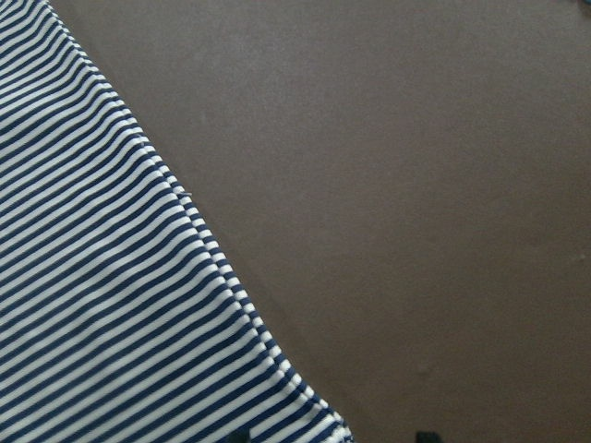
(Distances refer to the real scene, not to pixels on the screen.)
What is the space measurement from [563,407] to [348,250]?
3.84 inches

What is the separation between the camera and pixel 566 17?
0.195m

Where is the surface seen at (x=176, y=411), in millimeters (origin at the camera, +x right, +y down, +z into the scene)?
(-48, 76, 170)

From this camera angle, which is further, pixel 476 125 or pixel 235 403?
pixel 476 125

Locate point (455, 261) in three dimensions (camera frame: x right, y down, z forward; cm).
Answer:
(6.5, 1.7, 17.4)

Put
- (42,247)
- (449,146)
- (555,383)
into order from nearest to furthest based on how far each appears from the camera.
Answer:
(555,383), (449,146), (42,247)

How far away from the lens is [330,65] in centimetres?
20.5

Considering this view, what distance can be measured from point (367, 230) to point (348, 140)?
4.3 cm

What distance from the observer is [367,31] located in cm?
20.7

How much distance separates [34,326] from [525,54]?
0.257 metres

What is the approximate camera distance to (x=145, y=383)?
17.7 cm

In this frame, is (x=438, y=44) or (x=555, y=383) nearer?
(x=555, y=383)

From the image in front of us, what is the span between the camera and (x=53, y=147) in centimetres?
21.8

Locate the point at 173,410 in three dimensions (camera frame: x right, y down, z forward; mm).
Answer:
(-49, 76, 171)

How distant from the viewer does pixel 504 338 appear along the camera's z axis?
0.539 feet

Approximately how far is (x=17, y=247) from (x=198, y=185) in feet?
0.318

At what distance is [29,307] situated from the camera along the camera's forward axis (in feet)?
0.657

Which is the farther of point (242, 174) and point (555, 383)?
point (242, 174)

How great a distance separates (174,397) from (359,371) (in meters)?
0.075

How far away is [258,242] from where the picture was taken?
0.614 ft

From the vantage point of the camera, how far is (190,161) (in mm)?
202

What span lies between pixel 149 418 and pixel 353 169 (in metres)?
0.134

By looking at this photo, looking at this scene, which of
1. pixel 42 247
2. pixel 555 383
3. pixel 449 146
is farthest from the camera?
pixel 42 247
